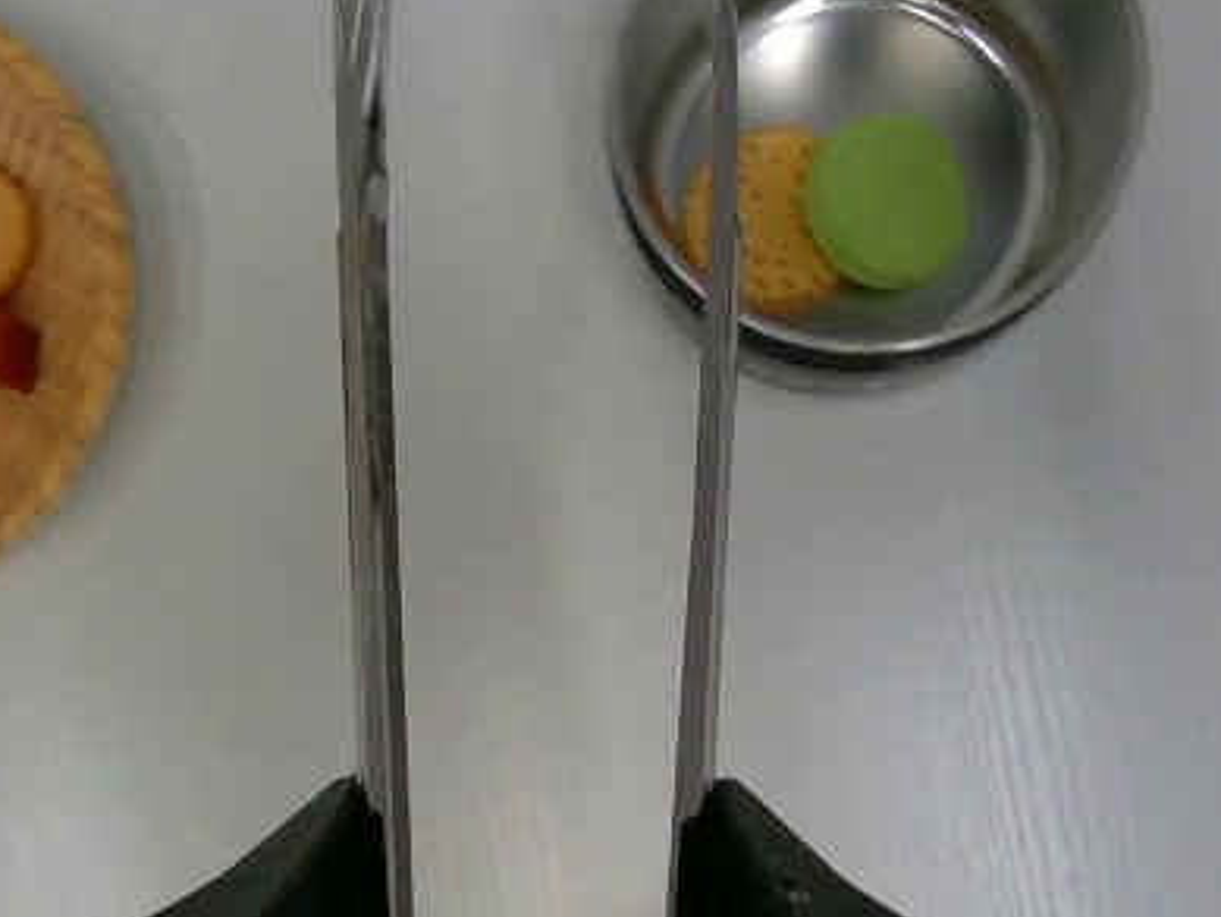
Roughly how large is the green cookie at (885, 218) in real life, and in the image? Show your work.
True span ≈ 4.4 cm
Edges: (885, 117), (885, 287)
Span in pixels = 287 - 117 = 170 px
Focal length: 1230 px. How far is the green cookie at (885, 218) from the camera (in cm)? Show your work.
Distance = focal length · true span / span in pixels = 1230 · 4.4 / 170 = 31.8 cm
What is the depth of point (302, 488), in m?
0.35
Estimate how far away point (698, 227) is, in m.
0.32
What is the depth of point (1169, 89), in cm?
32.1
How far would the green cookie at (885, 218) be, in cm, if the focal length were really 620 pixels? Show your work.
Distance = focal length · true span / span in pixels = 620 · 4.4 / 170 = 16.0 cm
